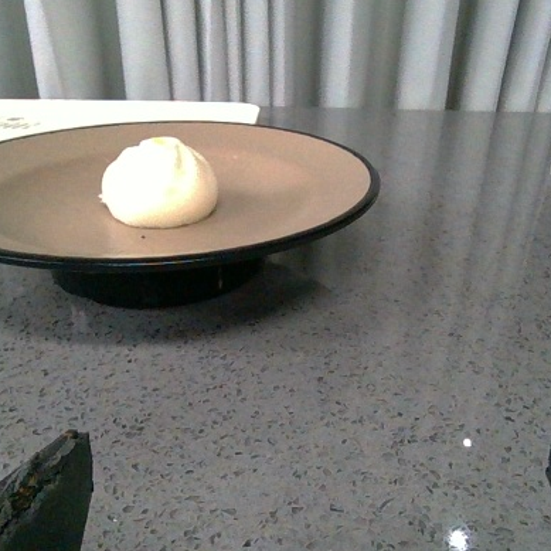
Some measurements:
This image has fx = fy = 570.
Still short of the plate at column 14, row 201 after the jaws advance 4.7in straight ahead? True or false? True.
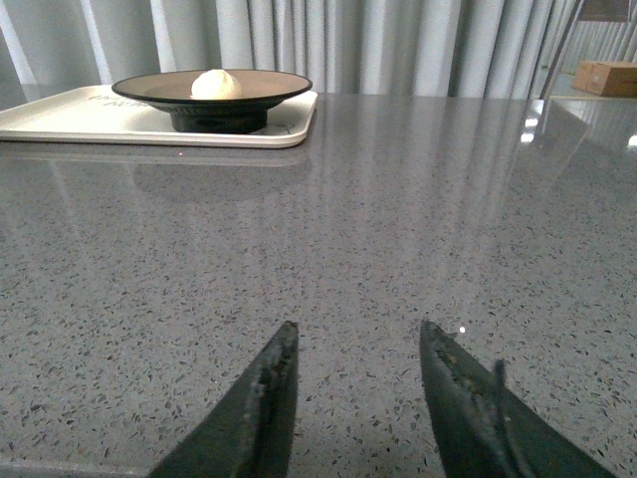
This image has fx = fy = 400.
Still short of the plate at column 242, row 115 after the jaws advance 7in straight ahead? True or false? True.
